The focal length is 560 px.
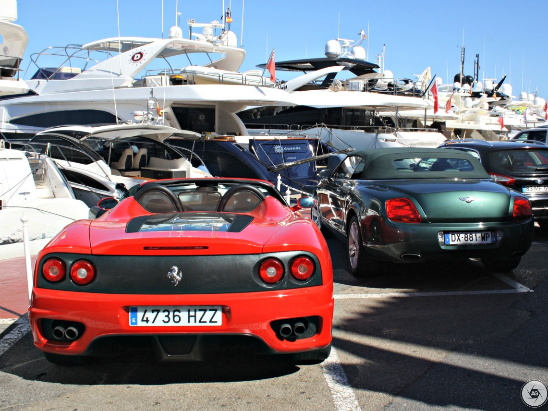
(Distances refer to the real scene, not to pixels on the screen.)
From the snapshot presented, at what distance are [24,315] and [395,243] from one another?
3.44 m

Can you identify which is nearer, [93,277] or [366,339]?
[93,277]

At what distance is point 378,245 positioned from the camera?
5.63 meters

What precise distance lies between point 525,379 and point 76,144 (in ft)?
38.2

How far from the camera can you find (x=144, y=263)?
315 centimetres

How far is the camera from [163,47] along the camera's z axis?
19919mm

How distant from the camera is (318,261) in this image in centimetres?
333

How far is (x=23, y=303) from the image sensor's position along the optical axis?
531 cm

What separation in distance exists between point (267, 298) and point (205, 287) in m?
0.35

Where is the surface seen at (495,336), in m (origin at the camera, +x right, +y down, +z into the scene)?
(1.68, 0.99, 4.23)

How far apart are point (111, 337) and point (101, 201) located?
210cm

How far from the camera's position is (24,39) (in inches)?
456

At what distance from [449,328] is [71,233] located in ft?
9.59

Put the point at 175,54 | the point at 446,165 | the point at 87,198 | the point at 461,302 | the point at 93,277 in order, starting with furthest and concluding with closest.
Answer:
the point at 175,54
the point at 87,198
the point at 446,165
the point at 461,302
the point at 93,277

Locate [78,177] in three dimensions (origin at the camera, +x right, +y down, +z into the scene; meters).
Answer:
(-4.23, -0.60, 12.20)

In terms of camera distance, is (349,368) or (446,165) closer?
(349,368)

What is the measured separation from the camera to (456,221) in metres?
5.44

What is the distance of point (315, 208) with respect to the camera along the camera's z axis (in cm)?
890

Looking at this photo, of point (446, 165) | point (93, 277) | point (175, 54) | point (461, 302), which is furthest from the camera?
point (175, 54)

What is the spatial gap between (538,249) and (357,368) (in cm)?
506

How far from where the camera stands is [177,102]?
20600mm

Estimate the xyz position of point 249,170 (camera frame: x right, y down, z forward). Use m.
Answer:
(-0.65, -0.93, 14.98)

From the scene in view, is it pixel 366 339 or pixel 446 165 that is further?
pixel 446 165
